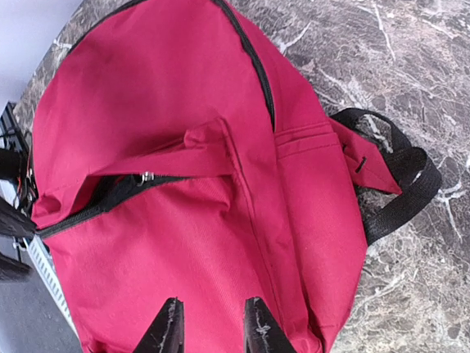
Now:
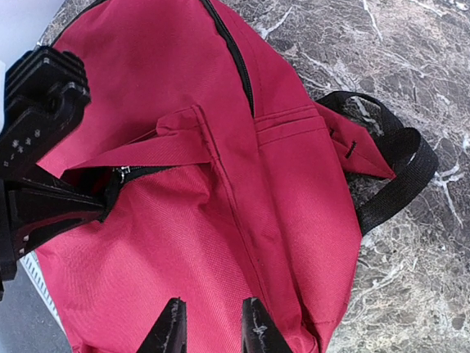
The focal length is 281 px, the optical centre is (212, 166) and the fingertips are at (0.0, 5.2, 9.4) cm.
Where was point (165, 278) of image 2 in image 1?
[181, 279]
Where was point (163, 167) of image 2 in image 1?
[187, 177]
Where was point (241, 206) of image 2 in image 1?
[259, 215]
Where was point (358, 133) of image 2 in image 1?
[368, 149]
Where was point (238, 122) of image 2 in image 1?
[260, 136]
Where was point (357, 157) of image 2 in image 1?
[366, 172]
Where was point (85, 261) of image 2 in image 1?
[100, 263]
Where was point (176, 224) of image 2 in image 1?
[195, 230]
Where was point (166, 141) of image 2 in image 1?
[193, 153]
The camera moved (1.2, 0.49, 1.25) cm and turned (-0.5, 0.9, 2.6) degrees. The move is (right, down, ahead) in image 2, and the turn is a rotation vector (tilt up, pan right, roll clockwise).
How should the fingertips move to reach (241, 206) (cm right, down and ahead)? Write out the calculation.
Match in image 1: (259, 215)
Lens distortion: small
With the camera's turn undone = (259, 215) rotated by (0.5, -0.9, -2.6) degrees = (257, 210)
Shift in x = 257 - 241 = 16 px
Pixels from centre = 257 - 212 = 45 px
Depth = (focal length × move right - pixels from centre × move ahead) / shift = (281 × 1.2 - 45 × 1.25) / 16 = (337.2 - 56.25) / 16 = 280.95 / 16 = 17.6 cm
Right of the camera = (x - centre x) × depth / focal length = (241 - 212) × 17.6 / 281 = 1.8 cm
Down from the camera = (y - centre y) × depth / focal length = (206 - 166) × 17.6 / 281 = 2.5 cm
From the fingertips = (right, down, depth) - fingertips = (1.8, 2.5, 17.6) - (0.0, 5.2, 9.4) = (1.8, -2.7, 8.2) cm
Would the fingertips close on that exact spot? no
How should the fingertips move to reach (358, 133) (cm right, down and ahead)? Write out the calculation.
Match in image 1: (368, 149)
Lens distortion: too large to triangulate
Estimated depth ≈ 21.9 cm
Right of the camera ≈ 12.5 cm
Down from the camera ≈ -2.9 cm
From the fingertips = (right, down, depth) - fingertips = (12.5, -2.9, 21.9) - (0.0, 5.2, 9.4) = (12.5, -8.1, 12.5) cm
Would the fingertips close on that exact spot? no
